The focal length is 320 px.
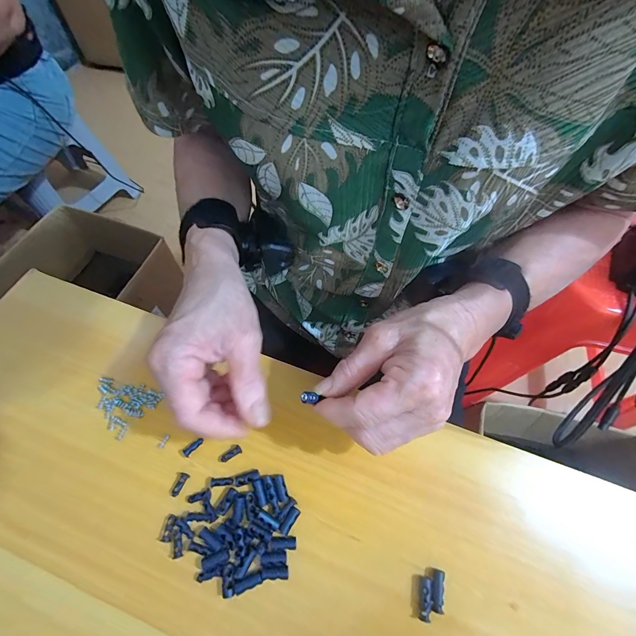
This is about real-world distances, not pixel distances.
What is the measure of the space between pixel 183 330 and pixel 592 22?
0.804 ft

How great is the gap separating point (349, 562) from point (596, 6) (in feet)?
1.073

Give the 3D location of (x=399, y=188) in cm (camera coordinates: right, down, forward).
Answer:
(5.5, -8.7, 21.3)

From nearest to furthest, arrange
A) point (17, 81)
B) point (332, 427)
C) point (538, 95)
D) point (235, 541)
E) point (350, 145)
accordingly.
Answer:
1. point (538, 95)
2. point (350, 145)
3. point (235, 541)
4. point (332, 427)
5. point (17, 81)

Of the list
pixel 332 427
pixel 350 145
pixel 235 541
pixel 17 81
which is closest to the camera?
pixel 350 145

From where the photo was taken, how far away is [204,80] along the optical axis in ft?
0.633

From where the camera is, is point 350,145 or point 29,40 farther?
point 29,40

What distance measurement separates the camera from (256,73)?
0.568ft

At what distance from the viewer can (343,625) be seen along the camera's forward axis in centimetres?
20.9

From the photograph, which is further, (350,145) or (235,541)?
(235,541)

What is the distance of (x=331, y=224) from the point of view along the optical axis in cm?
26.0

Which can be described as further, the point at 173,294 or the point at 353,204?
the point at 173,294

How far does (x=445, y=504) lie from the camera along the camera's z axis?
0.242m

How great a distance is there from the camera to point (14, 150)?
665 mm

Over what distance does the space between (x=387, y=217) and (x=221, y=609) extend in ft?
0.974

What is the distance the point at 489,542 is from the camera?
233 millimetres

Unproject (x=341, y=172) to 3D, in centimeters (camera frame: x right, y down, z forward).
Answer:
(1.6, -9.8, 21.3)

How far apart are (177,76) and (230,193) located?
90 millimetres

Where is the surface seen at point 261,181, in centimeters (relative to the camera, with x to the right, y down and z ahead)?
(-4.3, -10.4, 24.0)

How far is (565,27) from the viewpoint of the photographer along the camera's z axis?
0.435 ft

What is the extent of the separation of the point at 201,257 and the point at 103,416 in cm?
16.0

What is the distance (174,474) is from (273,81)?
0.910 ft

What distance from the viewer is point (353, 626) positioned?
209mm
